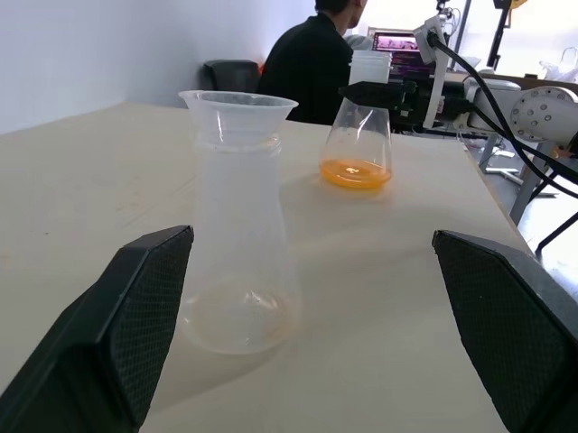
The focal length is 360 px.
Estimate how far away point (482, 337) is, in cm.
7.6
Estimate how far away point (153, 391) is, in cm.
7.3
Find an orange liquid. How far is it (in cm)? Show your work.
Position in the image: (349, 173)
Endpoints: (321, 174), (390, 174)
Size in pixels = 390 - 321 = 69 px
Real size ~ 8.6 cm
Distance = focal length * real size / size in pixels = 360 * 8.6 / 69 = 44.9 cm
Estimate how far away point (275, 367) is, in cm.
21.8
